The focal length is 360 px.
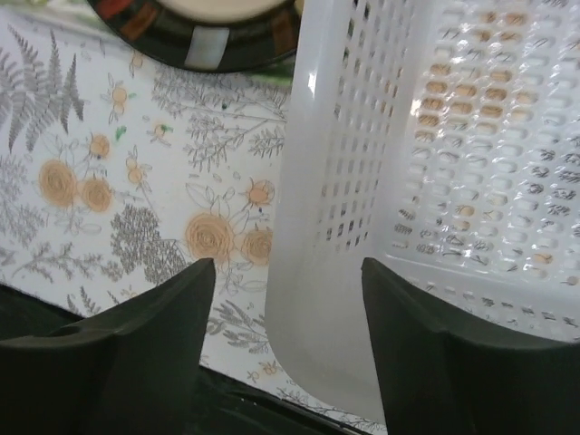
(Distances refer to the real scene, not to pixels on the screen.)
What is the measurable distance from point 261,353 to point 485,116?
219 millimetres

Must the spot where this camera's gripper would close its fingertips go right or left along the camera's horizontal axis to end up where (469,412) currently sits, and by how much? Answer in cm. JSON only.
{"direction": "right", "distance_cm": 3.4}

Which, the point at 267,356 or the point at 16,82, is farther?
the point at 16,82

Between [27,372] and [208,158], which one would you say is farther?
[208,158]

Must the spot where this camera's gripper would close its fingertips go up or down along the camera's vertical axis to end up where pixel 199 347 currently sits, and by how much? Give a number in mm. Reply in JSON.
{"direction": "down", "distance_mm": 26}

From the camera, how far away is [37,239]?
0.32m

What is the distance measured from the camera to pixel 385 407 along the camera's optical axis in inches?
4.44

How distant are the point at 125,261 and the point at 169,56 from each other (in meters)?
0.17

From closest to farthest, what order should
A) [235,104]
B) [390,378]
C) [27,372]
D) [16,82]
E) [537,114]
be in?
[27,372], [390,378], [537,114], [235,104], [16,82]

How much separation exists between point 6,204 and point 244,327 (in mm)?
248

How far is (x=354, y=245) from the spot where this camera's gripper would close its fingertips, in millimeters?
70

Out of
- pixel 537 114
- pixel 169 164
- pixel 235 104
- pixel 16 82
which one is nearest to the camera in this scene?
pixel 537 114

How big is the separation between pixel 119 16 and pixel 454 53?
0.671ft

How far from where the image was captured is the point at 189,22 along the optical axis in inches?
8.53

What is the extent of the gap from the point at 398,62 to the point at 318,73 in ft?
0.31

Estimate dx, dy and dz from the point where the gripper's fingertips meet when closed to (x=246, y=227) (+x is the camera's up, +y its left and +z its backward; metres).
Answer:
(0.015, 0.030, -0.105)

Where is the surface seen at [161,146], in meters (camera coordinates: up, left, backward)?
(0.056, 0.095, -0.263)

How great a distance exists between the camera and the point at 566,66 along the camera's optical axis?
0.614ft

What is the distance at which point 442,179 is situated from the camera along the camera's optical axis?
21.3 centimetres

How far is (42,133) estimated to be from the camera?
0.29m

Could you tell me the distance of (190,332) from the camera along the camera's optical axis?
114 millimetres

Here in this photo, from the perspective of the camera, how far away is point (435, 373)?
0.241 ft

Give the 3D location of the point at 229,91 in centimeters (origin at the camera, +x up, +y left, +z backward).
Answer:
(8.8, 4.1, -24.0)

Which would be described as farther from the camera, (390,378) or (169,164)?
(169,164)

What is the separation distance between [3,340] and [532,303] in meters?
0.46

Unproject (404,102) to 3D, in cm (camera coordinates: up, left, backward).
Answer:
(7.0, -6.7, -20.8)

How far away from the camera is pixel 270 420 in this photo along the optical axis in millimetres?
277
